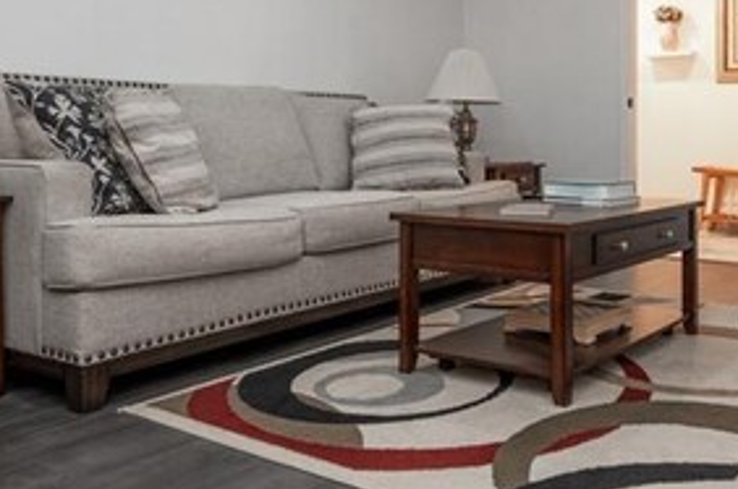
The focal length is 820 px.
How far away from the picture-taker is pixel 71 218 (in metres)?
2.37

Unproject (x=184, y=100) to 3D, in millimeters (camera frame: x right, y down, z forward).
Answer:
(-716, -579, 3421)

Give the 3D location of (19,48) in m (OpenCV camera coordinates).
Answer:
(-1.25, -0.72, 3.22)

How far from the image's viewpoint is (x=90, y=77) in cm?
341

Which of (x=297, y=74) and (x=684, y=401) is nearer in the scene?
(x=684, y=401)

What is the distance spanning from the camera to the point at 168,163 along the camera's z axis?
2.84 m

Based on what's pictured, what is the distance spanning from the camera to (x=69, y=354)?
7.52 feet

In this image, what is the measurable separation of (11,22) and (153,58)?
578 millimetres

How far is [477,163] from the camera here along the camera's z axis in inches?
161

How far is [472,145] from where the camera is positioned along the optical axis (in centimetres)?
462

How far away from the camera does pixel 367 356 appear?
2.67 meters

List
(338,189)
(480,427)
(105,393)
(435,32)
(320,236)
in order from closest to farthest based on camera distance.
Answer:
(480,427), (105,393), (320,236), (338,189), (435,32)

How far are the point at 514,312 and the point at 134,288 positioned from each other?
110 centimetres

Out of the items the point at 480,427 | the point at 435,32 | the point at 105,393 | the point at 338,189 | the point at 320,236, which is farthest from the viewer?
the point at 435,32

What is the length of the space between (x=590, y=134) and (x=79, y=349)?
11.3ft

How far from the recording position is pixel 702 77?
6382 mm

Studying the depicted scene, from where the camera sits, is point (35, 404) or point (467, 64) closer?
point (35, 404)

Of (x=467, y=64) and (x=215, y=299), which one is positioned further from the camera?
(x=467, y=64)

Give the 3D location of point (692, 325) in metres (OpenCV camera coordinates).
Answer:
(1.14, 0.29, 2.73)

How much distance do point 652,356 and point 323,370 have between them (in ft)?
3.39

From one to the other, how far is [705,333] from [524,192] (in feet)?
6.20

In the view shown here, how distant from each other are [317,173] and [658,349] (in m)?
1.82

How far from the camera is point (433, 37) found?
5125mm
